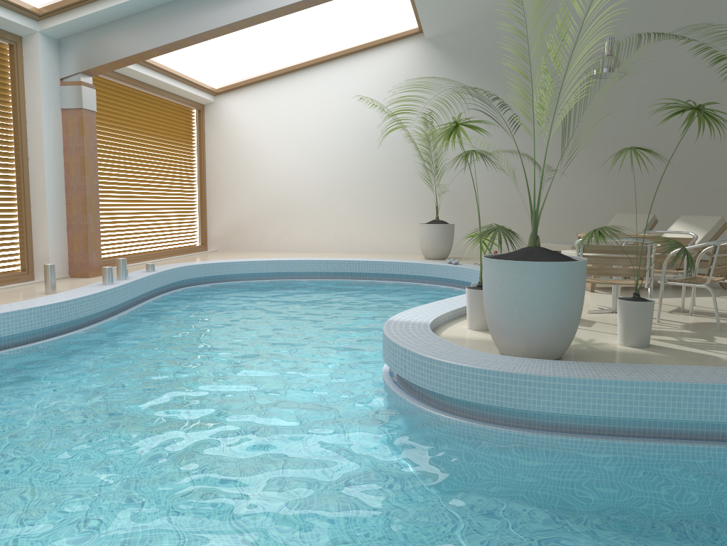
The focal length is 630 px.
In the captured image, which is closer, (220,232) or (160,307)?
(160,307)

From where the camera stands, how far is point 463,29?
11939mm

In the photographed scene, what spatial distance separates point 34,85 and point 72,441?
19.8 feet

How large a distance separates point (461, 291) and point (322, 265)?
2.50 metres

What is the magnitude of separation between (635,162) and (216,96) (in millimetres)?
8290

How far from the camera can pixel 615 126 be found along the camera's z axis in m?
11.7

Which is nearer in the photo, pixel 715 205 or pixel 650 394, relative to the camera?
pixel 650 394

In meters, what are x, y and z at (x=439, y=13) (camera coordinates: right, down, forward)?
(1.30, -4.41, 10.70)

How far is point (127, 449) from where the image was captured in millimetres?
3191

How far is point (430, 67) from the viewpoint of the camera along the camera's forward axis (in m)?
12.1

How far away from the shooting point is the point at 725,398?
3.24m

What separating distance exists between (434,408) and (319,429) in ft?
2.47

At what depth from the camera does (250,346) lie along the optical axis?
5516 millimetres

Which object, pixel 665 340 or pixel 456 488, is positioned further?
pixel 665 340

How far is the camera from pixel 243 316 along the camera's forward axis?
7.02 metres

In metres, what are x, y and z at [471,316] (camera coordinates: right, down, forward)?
(0.85, 0.34, 4.97)

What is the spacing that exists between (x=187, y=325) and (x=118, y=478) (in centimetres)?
370

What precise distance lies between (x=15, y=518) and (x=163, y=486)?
1.87 feet

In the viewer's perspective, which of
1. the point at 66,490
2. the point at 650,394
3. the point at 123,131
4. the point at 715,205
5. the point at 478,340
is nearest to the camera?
the point at 66,490

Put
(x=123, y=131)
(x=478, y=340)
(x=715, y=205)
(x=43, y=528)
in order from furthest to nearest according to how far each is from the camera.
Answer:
(x=715, y=205) > (x=123, y=131) > (x=478, y=340) > (x=43, y=528)

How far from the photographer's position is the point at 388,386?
14.2 ft

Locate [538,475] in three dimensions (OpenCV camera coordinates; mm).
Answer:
(809, 934, 2911)

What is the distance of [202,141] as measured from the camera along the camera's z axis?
12.9 metres
